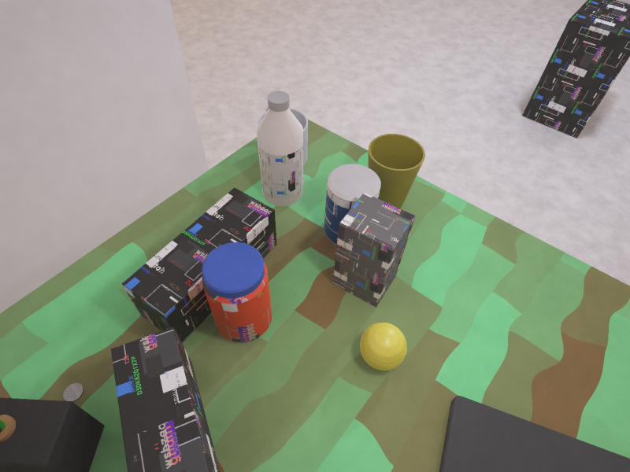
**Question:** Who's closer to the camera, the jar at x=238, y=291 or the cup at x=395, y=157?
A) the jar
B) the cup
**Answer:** A) the jar

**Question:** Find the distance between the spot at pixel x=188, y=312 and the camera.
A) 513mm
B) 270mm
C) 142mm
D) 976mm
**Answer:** A) 513mm

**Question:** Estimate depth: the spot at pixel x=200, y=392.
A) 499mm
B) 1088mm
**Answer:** A) 499mm

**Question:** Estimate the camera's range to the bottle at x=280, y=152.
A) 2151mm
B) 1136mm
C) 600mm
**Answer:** C) 600mm

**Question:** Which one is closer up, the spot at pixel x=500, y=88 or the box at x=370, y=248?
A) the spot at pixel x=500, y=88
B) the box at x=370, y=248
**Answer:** B) the box at x=370, y=248

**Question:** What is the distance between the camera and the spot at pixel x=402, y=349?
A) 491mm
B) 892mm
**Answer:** A) 491mm

